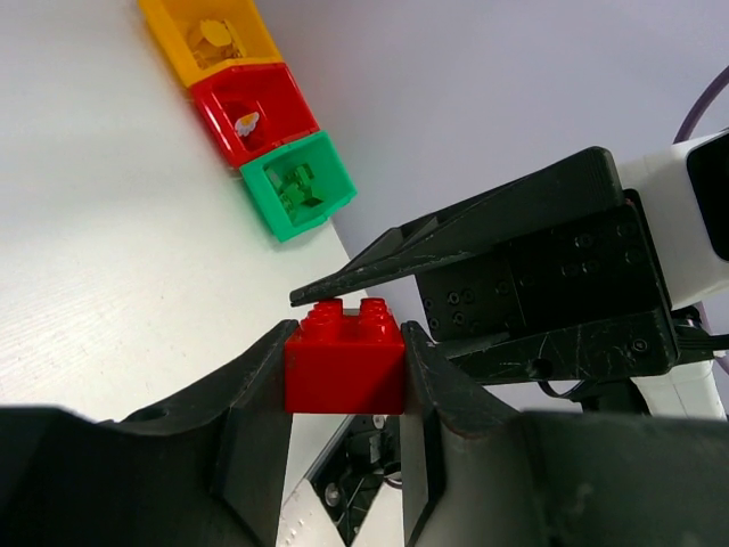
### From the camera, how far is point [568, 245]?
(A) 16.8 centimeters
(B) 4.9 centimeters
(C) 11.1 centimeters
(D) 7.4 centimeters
(A)

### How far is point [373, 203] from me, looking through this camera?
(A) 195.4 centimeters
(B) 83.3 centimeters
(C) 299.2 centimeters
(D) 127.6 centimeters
(B)

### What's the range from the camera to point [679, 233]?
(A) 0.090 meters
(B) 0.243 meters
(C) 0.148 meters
(C)

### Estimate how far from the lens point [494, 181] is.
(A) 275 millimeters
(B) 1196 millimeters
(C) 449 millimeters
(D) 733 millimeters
(D)

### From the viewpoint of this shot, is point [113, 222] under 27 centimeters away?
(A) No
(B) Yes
(A)

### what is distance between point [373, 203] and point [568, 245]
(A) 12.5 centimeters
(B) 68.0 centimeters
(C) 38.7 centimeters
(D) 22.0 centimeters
(B)

